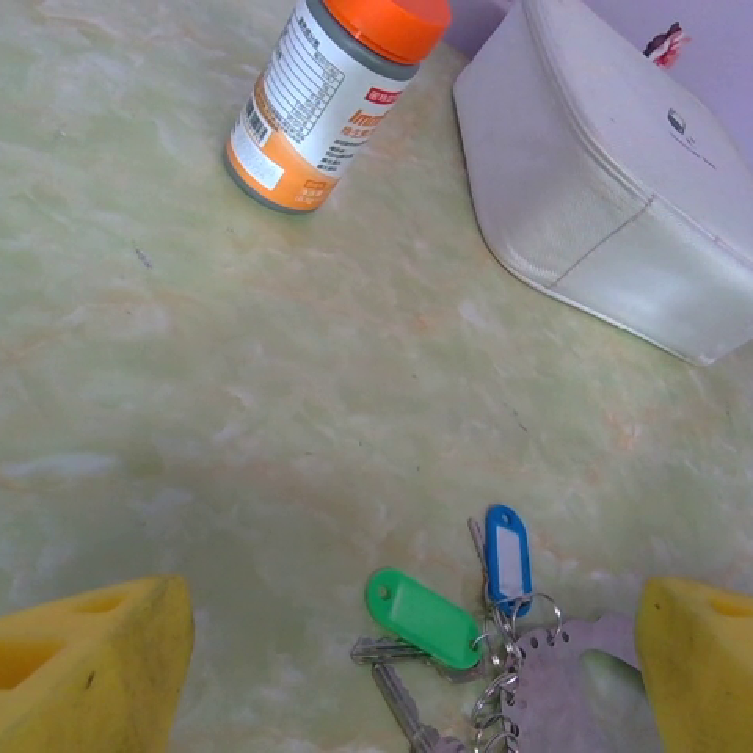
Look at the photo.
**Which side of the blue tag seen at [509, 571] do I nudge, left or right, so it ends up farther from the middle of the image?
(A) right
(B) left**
(B) left

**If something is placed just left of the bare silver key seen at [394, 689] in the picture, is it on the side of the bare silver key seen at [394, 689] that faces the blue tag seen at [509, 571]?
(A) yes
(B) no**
(B) no

